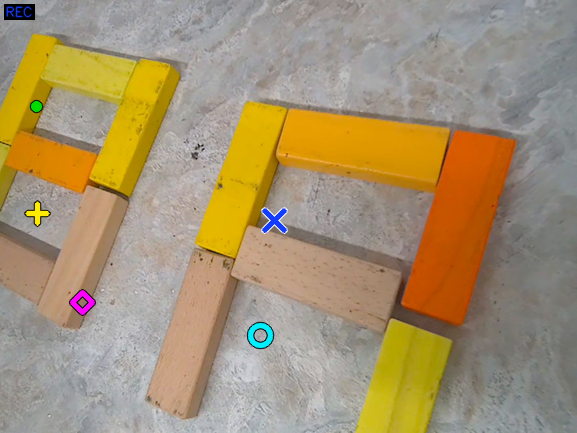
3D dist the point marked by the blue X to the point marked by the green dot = 23cm
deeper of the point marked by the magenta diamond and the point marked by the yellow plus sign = the point marked by the yellow plus sign
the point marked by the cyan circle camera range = 25cm
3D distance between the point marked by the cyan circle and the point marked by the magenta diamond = 13cm
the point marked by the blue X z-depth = 27cm
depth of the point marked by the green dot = 35cm
